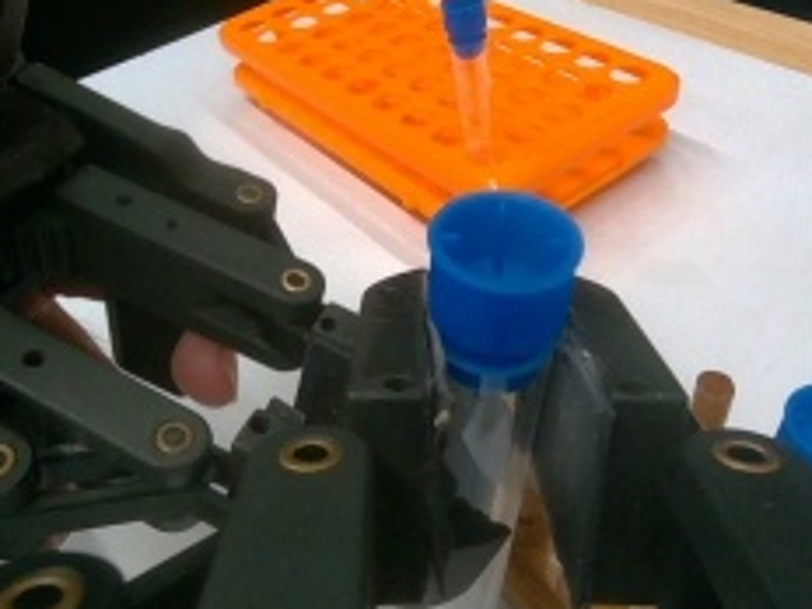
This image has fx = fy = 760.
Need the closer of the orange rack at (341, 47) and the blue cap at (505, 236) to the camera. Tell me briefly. It looks like the blue cap is nearer.
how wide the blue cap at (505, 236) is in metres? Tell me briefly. I'd put it at 0.013 metres.
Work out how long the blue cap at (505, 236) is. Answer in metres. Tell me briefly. It's 0.019 metres long.
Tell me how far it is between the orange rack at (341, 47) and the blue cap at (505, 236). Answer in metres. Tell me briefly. Roughly 0.373 metres.
